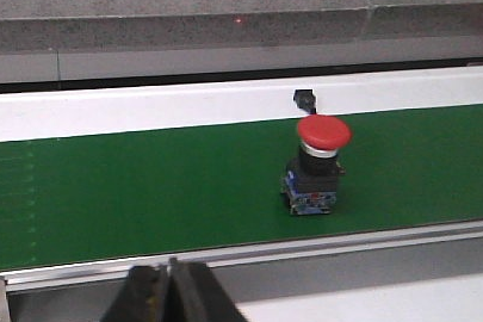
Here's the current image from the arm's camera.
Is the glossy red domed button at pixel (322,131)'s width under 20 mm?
no

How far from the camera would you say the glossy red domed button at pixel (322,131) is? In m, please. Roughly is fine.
0.43 m

